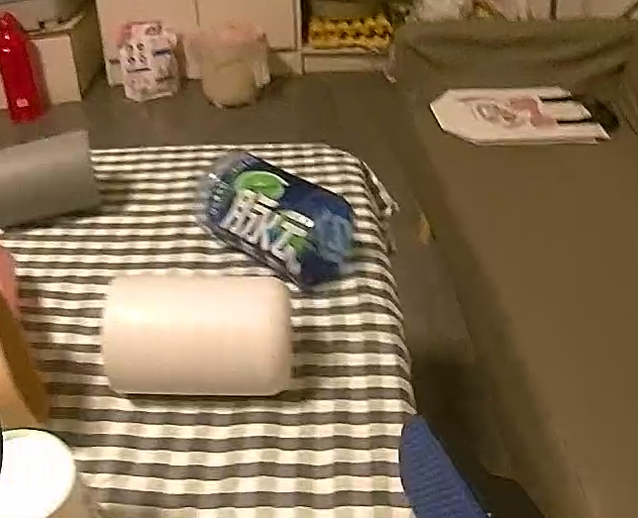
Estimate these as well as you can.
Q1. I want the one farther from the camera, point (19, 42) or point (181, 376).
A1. point (19, 42)

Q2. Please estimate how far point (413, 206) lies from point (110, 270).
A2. 107.5 cm

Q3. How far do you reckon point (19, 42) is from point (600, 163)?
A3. 170.9 cm

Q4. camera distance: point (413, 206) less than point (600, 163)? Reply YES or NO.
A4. NO

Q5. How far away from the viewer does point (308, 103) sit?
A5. 188.3 cm

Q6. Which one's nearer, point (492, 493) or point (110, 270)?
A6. point (492, 493)

